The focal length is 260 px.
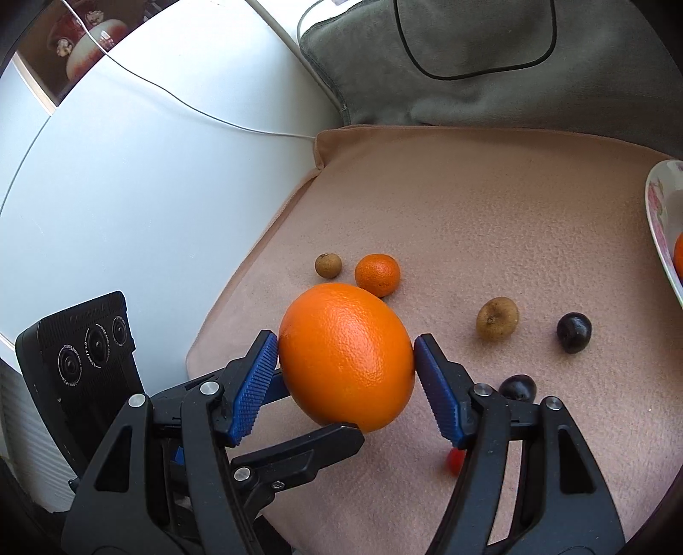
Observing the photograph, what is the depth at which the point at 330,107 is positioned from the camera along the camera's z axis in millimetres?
378

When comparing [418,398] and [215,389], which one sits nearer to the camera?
[215,389]

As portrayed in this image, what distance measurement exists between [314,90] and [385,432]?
1.473 ft

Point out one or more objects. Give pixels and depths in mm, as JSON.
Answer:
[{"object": "orange", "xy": [345, 354], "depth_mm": 96}]

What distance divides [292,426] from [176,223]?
27.4cm

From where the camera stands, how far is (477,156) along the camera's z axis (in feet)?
0.768

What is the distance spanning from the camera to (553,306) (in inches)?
5.16

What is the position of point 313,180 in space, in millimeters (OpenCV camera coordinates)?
(-47, -141, 397)

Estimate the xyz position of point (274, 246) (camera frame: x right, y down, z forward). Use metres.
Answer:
(-0.095, -0.032, 0.353)

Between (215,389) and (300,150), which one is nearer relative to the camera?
(215,389)

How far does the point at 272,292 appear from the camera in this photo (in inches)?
11.70

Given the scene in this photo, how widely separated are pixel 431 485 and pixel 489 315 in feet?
0.363

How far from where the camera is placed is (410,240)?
23.2 cm

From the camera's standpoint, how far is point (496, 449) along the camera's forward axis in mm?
46

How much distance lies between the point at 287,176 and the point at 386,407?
357 millimetres

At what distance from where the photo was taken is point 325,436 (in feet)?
0.274

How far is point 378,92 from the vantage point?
0.301m

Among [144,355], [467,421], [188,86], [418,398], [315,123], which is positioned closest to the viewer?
[467,421]
